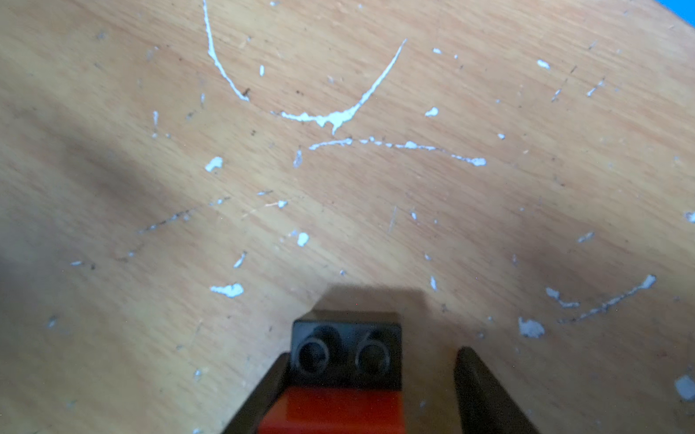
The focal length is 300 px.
Is the black brick at (347, 354) out past 2 inches from the camera?

yes

Estimate depth: the surface at (478, 15).

4.5 inches

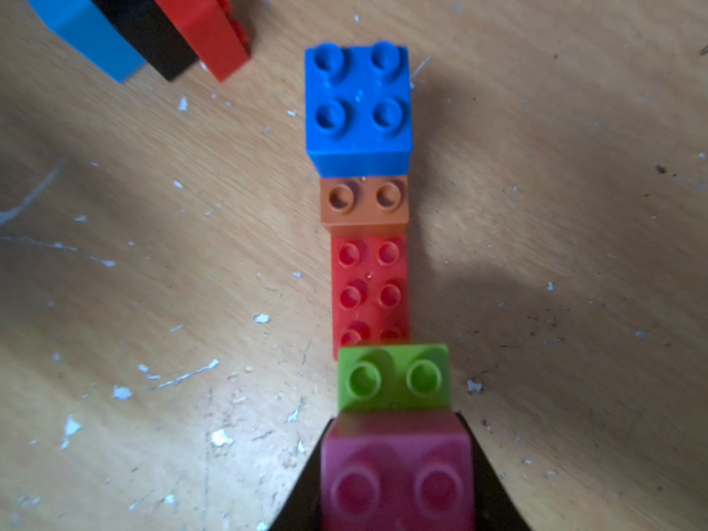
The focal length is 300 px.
Is the orange brick at (363, 199) out past 2 inches from the camera?

yes

Estimate depth: the green brick at (392, 377).

3.2 inches

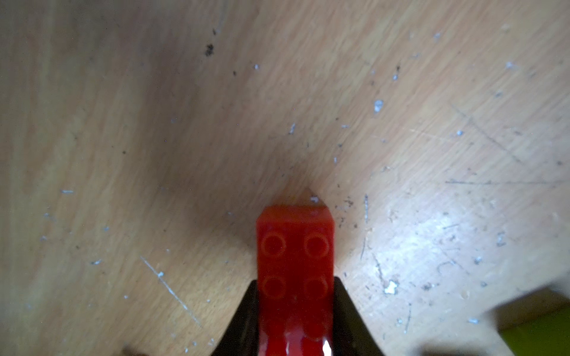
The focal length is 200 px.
Is the surface at (248, 93) out past 7.3 inches from the camera?

no

Estimate depth: the red brick at (295, 246).

3.1 inches

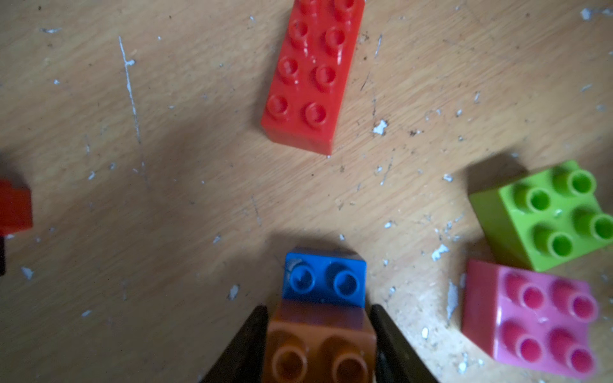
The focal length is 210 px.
Is the orange brick at (320, 348) out past 1 inch from the camera?

yes

Estimate depth: the blue brick at (325, 282).

3.2 inches

